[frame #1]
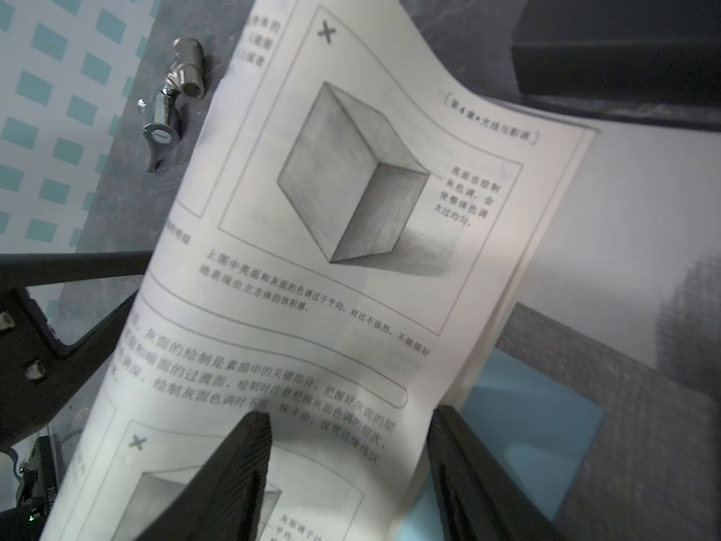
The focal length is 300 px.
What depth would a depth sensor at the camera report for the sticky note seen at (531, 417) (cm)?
9.5 cm
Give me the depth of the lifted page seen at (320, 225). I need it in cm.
9.2 cm
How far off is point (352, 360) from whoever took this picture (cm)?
10.8 cm
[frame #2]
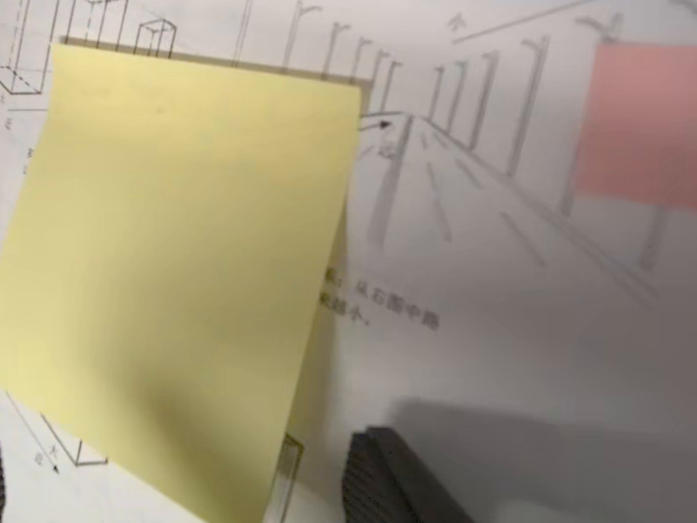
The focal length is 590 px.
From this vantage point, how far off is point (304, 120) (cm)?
11.1 cm
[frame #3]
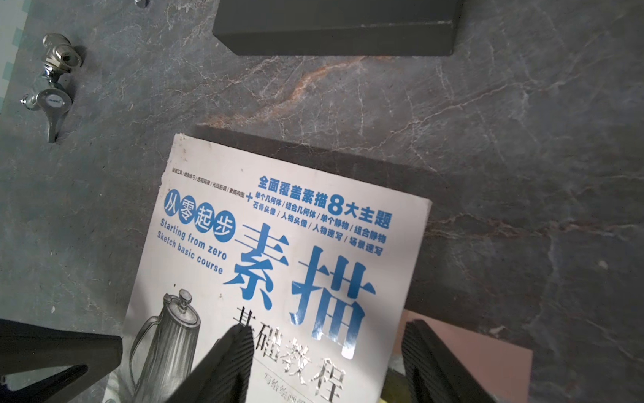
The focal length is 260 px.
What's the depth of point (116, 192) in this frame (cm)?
26.1 cm
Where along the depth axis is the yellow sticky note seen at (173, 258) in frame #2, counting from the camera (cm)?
12.0 cm
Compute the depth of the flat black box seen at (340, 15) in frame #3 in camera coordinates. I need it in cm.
14.0 cm
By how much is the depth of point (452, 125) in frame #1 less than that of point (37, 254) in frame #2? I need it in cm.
2.6 cm
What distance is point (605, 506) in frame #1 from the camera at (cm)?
8.3 cm
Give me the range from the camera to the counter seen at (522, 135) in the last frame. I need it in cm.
11.9 cm
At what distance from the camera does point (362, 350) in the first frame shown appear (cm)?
10.8 cm
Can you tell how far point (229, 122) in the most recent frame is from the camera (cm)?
20.2 cm
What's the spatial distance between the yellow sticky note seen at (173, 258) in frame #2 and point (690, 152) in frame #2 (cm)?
8.6 cm
